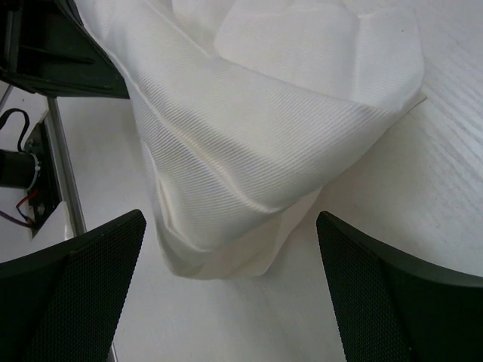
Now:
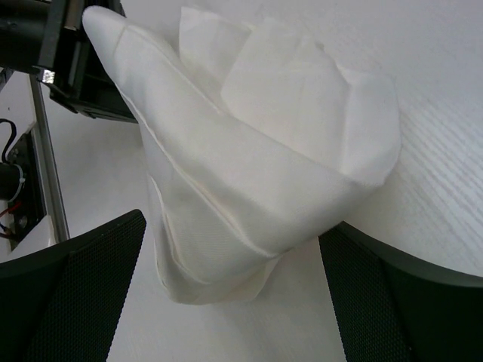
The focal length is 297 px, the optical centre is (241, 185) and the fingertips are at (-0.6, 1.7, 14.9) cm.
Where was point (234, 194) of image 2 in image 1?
[222, 141]
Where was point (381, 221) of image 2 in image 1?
[404, 184]
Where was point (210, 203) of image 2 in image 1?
[200, 156]
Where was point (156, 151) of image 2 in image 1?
[142, 107]
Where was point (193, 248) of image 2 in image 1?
[186, 212]
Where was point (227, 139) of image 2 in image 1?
[214, 83]
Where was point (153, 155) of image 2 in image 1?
[140, 113]
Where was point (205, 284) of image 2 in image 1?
[204, 253]
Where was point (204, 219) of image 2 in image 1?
[193, 175]
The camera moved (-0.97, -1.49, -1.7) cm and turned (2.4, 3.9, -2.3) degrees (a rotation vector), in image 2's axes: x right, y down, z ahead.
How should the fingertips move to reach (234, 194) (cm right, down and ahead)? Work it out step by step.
Match in image 1: (222, 141)
Lens distortion: small
Corrected for the turn = (222, 141) rotated by (-2.4, -3.9, 2.3) degrees = (203, 152)
Disparity in y = 152 - 194 = -42 px
Pixels from centre = 152 - 185 = -33 px
Depth = (focal length * move down - pixels from centre * move ahead) / disparity = (297 * (-1.49) - (-33) * (-1.7)) / (-42) = (-442.53 - 56.1) / (-42) = -498.63 / (-42) = 11.9 cm
Right of the camera = (x - centre x) * depth / focal length = (234 - 241) * 11.9 / 297 = -0.3 cm
Down from the camera = (y - centre y) * depth / focal length = (194 - 185) * 11.9 / 297 = 0.4 cm
From the fingertips = (right, down, depth) - fingertips = (-0.3, 0.4, 11.9) - (-0.6, 1.7, 14.9) = (0.3, -1.3, -3.0) cm
Between the fingers? no
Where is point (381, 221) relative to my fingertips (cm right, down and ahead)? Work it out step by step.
Match in image 1: (404, 184)
Lens distortion: small
Corrected for the turn = (404, 184) rotated by (-2.4, -3.9, 2.3) degrees = (378, 202)
Disparity in y = 202 - 221 = -19 px
Pixels from centre = 202 - 185 = 17 px
Depth = (focal length * move down - pixels from centre * move ahead) / disparity = (297 * (-1.49) - 17 * (-1.7)) / (-19) = (-442.53 - (-28.9)) / (-19) = -413.63 / (-19) = 21.8 cm
Right of the camera = (x - centre x) * depth / focal length = (381 - 241) * 21.8 / 297 = 10.3 cm
Down from the camera = (y - centre y) * depth / focal length = (221 - 185) * 21.8 / 297 = 2.6 cm
From the fingertips = (right, down, depth) - fingertips = (10.3, 2.6, 21.8) - (-0.6, 1.7, 14.9) = (10.9, 0.9, 6.9) cm
Between the fingers? no
